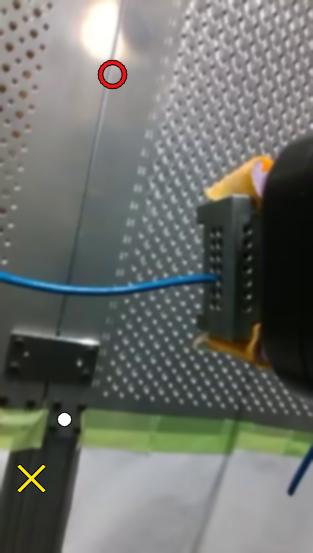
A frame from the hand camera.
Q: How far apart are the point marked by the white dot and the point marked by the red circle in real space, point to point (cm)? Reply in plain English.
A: Looks like 39.6 centimeters.
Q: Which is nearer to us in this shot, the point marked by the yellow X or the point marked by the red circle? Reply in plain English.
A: The point marked by the red circle sits closer.
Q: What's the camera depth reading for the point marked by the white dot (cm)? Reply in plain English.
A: Roughly 47.4 centimeters.
